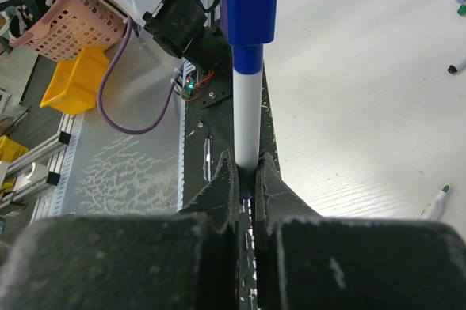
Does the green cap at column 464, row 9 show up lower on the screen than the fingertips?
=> No.
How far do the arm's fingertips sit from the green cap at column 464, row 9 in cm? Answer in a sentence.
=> The straight-line distance between the gripper tips and the green cap at column 464, row 9 is 33.2 cm.
